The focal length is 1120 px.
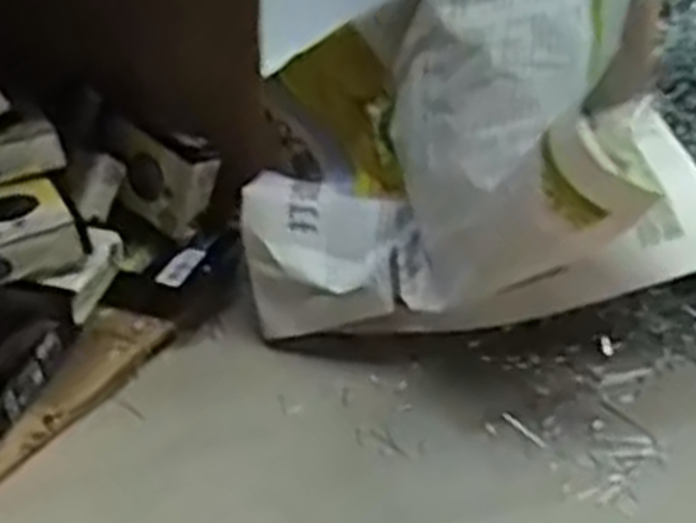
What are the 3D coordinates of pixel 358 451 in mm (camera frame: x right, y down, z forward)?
(5, 91, 538)

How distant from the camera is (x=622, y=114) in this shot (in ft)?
1.807

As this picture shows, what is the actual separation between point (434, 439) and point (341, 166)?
0.169 meters

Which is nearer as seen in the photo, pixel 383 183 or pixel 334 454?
pixel 334 454

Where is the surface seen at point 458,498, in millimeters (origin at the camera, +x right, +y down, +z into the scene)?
(50, 109, 510)

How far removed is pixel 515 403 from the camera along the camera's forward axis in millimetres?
558

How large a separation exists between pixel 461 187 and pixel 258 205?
122 mm

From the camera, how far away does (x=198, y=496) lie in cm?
51.1

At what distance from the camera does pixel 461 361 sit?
587 millimetres

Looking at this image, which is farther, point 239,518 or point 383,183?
point 383,183

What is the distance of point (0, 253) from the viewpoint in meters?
0.512

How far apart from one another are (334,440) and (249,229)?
0.391 ft

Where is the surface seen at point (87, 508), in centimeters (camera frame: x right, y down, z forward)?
(-11.5, 11.0, 50.1)

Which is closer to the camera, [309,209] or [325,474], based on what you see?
[325,474]

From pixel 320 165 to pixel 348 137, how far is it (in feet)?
0.120

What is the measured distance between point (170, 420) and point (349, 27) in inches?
8.49

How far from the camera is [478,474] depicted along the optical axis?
1.708 ft

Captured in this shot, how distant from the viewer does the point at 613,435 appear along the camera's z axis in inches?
21.52

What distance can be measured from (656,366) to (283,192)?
0.217 metres

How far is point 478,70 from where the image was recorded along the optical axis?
0.515 m

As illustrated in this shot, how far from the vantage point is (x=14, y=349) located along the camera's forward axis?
528 mm
